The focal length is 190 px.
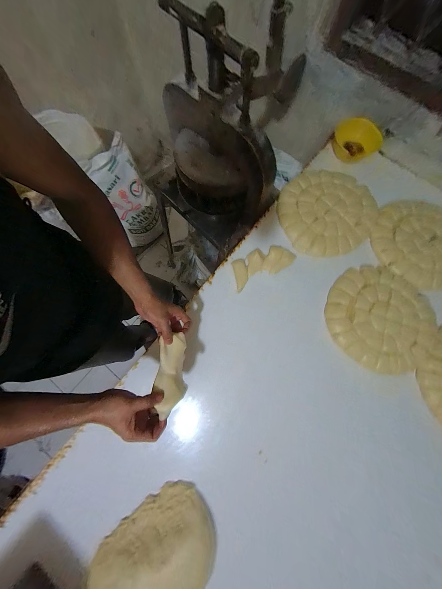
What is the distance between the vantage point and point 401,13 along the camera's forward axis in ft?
1.864

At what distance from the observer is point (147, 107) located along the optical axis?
1369 millimetres

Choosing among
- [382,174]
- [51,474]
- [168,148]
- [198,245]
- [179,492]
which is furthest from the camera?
[168,148]

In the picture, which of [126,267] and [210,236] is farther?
[210,236]

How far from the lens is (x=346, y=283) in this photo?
61.9cm

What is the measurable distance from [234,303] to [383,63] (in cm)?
89.7

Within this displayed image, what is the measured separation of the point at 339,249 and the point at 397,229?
21.1 centimetres

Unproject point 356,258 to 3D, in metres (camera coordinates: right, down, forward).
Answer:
(0.443, -0.119, 0.639)

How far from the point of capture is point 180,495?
51.6 centimetres

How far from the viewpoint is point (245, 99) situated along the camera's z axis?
502 mm

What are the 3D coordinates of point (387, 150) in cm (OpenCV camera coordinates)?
(62.8, -54.6, 73.7)

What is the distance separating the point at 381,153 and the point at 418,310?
61.6 cm

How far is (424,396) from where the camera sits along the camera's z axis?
0.552m

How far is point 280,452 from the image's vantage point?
55.0 cm

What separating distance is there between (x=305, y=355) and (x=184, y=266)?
3.552 feet

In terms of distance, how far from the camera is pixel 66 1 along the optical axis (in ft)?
2.617

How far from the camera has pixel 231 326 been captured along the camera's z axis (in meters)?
0.635

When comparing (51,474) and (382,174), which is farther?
(382,174)

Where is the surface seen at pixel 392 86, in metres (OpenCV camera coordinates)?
(0.549, -0.667, 0.624)

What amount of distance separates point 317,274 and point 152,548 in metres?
0.838

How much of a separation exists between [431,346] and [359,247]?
1.164ft

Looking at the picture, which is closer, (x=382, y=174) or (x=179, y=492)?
(x=179, y=492)

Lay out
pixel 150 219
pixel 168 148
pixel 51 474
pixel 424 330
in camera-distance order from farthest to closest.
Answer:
pixel 168 148 → pixel 150 219 → pixel 51 474 → pixel 424 330
